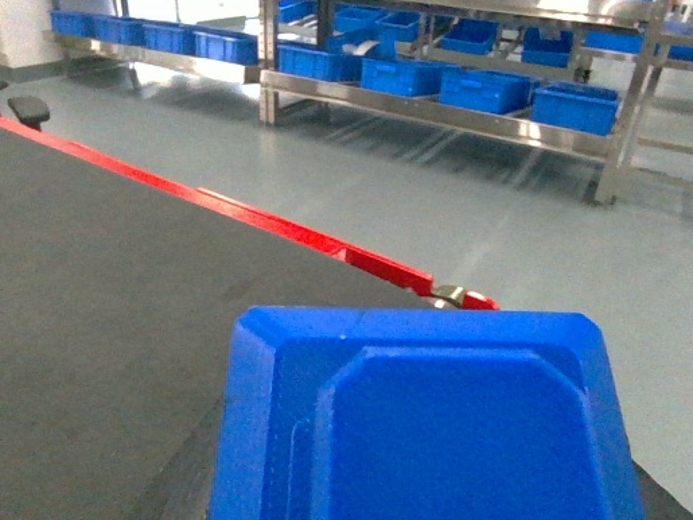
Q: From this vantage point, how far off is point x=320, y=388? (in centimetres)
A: I'd say 6.4 centimetres.
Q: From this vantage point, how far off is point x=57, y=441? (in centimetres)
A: I'd say 34.1 centimetres.
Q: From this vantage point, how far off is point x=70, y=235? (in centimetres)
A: I'd say 56.8 centimetres.
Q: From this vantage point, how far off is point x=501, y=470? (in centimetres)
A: I'd say 6.2 centimetres.
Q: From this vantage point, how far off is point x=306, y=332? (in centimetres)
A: I'd say 6.7 centimetres.
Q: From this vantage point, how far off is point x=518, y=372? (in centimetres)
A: I'd say 6.5 centimetres.
